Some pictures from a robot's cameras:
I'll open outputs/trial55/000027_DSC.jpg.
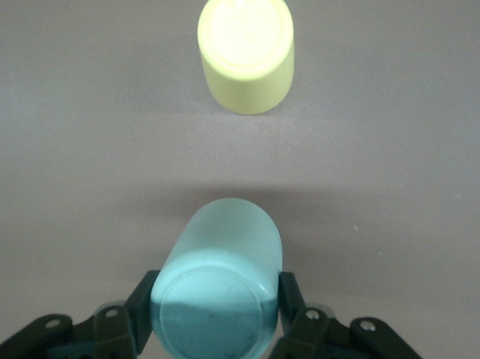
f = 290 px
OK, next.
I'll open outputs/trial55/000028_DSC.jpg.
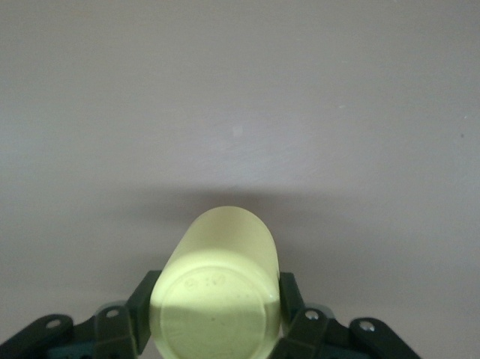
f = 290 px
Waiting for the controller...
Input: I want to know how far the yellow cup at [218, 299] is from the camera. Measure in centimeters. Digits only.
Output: 11.7
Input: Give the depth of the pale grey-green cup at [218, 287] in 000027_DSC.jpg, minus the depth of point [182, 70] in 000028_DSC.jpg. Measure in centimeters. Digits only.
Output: -13.6
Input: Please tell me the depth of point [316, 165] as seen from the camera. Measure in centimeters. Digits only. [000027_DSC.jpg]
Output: 24.9
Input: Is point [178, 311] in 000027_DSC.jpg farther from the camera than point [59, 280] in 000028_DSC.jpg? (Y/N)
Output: N.
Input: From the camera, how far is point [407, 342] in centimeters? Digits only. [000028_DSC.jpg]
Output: 25.5
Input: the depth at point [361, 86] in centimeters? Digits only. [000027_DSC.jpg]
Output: 24.1
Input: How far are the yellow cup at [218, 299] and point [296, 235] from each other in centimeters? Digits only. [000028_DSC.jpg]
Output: 15.0
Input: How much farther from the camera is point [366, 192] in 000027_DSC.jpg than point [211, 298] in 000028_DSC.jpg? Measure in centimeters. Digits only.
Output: 13.1
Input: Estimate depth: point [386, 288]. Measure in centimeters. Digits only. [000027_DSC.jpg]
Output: 25.5
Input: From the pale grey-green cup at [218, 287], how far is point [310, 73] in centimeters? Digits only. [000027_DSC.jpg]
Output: 19.4
